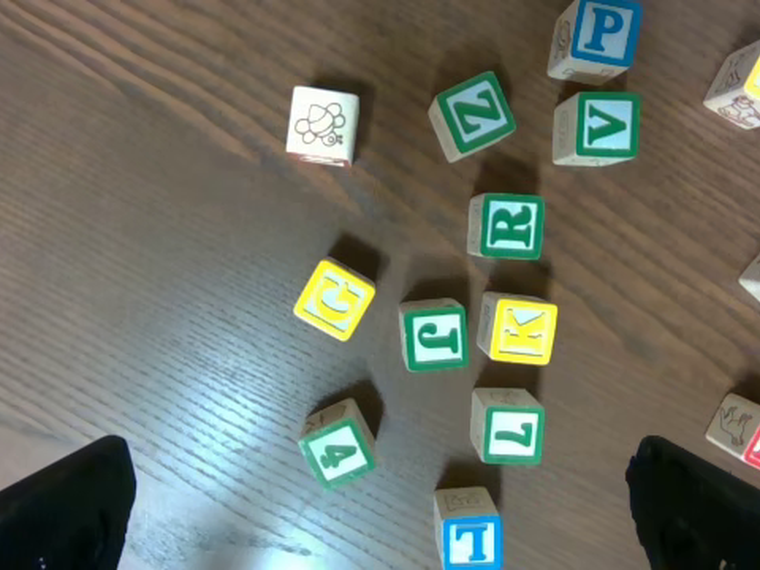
Q1. How broad is the yellow cube @ (x=336, y=298)?
A1. Maybe 30mm.

Q2. From the camera, how far is the yellow cube @ (x=336, y=298)?
A2. Around 246mm.

Q3. Can I get the width of the pale picture cube @ (x=326, y=110)?
A3. About 31mm across.

